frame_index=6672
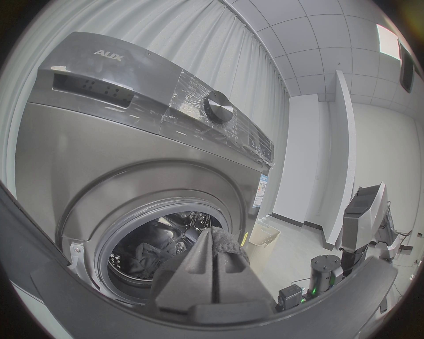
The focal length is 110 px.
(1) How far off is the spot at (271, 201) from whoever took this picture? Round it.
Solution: 7 ft.
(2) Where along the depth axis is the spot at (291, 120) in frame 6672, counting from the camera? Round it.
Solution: 7 ft.
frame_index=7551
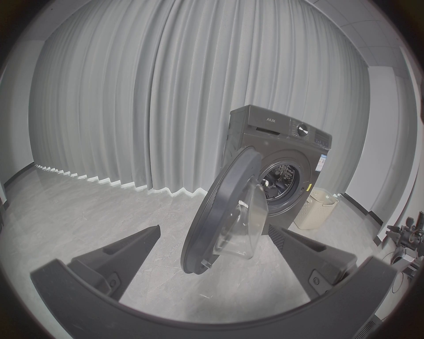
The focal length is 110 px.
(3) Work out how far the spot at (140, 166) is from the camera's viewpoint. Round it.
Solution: 3 ft.
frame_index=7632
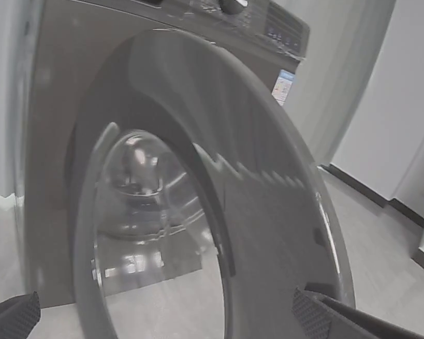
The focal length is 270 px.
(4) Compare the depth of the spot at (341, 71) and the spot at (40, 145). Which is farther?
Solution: The spot at (341, 71).
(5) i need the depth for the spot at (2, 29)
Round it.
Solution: 2 ft.
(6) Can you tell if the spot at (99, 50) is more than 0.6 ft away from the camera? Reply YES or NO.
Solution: YES.
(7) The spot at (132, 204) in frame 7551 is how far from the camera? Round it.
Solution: 3 ft.
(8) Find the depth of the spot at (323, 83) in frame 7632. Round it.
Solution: 6 ft.
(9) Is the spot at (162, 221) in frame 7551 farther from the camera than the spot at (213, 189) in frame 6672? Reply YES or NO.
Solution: YES.
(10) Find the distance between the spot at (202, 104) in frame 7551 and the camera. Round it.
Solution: 3 ft.
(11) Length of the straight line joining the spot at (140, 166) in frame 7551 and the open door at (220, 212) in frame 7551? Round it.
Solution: 4 ft.
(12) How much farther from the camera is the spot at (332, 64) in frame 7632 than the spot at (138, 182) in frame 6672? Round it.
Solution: 6 ft.
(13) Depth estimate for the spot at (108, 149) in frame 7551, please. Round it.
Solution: 3 ft.
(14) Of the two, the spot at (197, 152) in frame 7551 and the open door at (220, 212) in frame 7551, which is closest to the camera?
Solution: The open door at (220, 212) in frame 7551.
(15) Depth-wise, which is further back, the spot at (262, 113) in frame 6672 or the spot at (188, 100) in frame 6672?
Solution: The spot at (262, 113) in frame 6672.
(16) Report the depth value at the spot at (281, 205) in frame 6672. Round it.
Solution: 7 ft.
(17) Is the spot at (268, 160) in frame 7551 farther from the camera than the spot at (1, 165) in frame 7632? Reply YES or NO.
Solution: NO.
